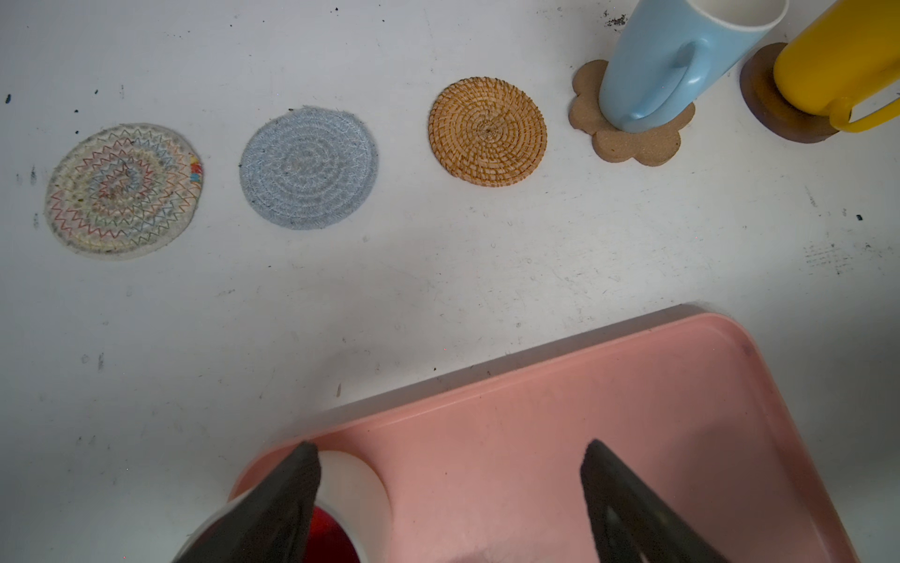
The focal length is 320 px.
Question: How far up or down in the gripper frame must the TCP shift to be aligned with the grey-blue coaster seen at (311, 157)? Measure in inches. Count up as positive.
Answer: 2.0

Question: Check the distance from my fingertips to the wooden disc seen at (485, 122). Measure in inches.
Answer: 10.4

Question: From the jaws, how far left or right is the grey-blue coaster? Measure in inches. Positive means right.
Answer: -4.4

Question: How far does the hand have to reach forward to get level with the pink tray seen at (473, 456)? Measure in inches.
Answer: 3.0

Question: How far forward along the approach axis does the light blue cup sit relative to the gripper's fingertips? Measure in inches.
Answer: 7.2

Question: For alignment with the light blue cup, is a rightward move of the end effector required?
Answer: yes

